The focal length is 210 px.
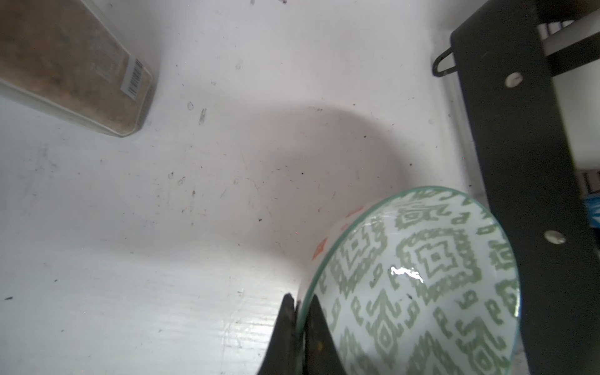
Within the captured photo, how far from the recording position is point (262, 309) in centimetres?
15.1

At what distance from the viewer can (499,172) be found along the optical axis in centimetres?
15.3

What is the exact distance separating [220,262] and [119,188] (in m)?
0.081

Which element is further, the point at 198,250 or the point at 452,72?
the point at 452,72

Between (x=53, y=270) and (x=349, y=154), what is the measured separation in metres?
0.209

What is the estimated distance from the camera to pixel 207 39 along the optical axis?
156 millimetres

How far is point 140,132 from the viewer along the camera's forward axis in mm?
144

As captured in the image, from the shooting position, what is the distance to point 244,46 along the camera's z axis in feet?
0.528

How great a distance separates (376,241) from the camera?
0.133 m

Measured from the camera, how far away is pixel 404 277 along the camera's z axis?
13.8 centimetres

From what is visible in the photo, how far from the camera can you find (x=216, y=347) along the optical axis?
5.70 inches

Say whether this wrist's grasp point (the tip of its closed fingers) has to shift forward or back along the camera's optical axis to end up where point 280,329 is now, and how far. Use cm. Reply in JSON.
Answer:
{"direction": "back", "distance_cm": 2.2}

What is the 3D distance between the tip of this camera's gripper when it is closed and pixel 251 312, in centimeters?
7.4

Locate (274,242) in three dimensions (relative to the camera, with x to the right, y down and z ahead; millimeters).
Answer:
(-18, 41, 155)

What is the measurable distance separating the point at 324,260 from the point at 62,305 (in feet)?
0.561

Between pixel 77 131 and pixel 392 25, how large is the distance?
0.252m

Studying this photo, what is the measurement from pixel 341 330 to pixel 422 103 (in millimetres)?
179

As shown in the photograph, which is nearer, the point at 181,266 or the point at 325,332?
the point at 325,332

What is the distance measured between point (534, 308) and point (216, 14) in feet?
0.996

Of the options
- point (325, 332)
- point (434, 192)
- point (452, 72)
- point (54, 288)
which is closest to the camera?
point (325, 332)

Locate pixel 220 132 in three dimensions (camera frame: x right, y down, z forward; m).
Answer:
(-0.057, -0.034, 0.153)

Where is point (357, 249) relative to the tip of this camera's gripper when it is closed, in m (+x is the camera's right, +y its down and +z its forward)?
(0.037, -0.012, 0.037)

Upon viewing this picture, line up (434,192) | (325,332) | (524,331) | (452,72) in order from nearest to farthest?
(325,332) → (434,192) → (524,331) → (452,72)

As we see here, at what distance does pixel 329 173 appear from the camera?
0.165 metres

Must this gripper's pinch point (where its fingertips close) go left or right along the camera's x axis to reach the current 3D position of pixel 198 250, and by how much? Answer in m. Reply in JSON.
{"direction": "left", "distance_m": 0.069}

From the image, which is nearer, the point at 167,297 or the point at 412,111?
the point at 167,297

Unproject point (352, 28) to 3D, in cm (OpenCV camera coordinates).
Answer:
(4.6, -12.2, 17.8)
